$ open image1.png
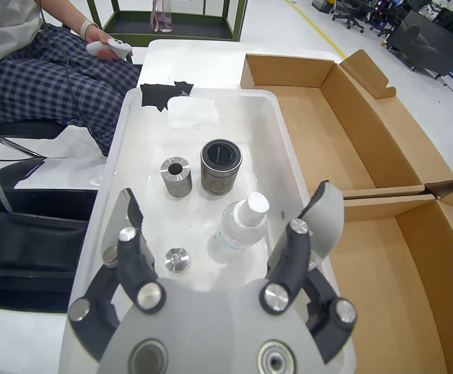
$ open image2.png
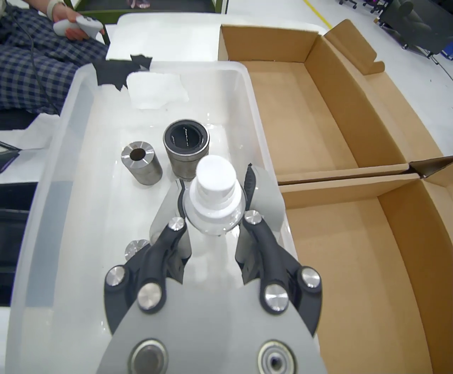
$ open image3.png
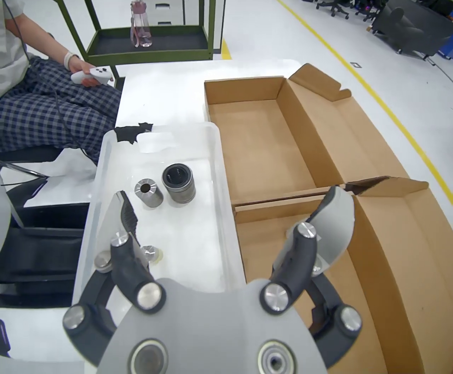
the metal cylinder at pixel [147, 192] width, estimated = 3.7cm.
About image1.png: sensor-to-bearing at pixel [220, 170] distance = 19.8cm.
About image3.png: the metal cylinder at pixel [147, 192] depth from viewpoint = 29.1cm.
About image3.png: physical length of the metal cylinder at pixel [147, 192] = 5.9cm.
